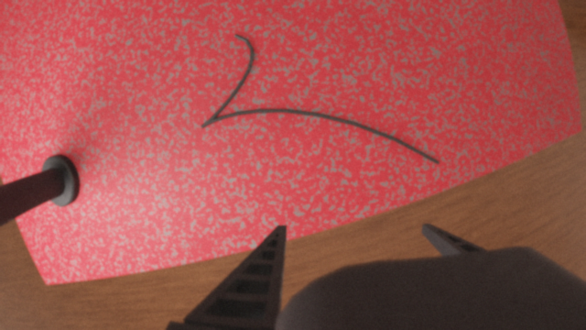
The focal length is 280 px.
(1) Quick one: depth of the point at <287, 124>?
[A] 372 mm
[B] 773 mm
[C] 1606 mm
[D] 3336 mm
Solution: [A]
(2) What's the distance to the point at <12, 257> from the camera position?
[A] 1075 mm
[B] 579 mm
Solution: [A]
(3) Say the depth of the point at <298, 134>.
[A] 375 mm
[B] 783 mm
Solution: [A]
